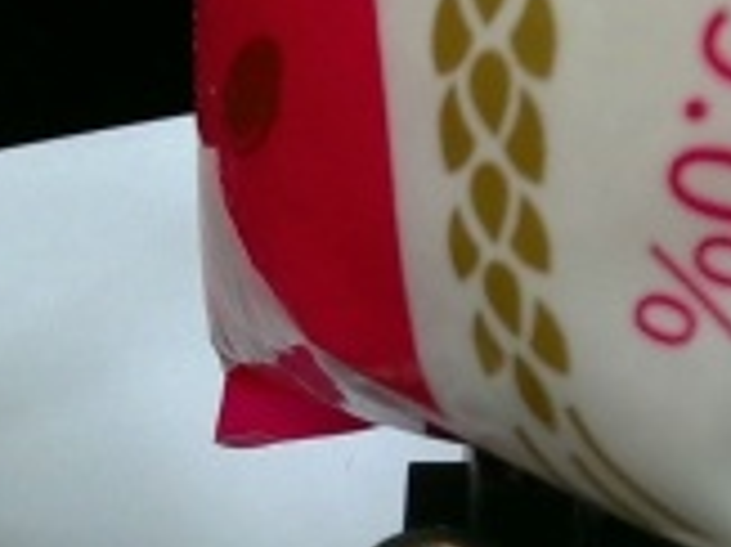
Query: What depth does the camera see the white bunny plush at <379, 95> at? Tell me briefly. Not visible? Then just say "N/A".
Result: N/A
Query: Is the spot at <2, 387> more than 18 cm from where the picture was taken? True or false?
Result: true
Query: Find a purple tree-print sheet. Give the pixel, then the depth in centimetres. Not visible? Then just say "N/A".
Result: N/A
